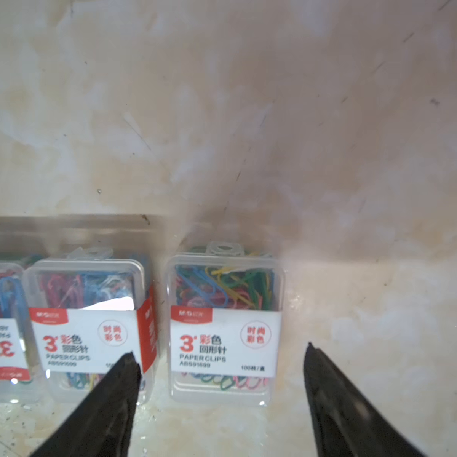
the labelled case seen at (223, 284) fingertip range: 2.9 cm
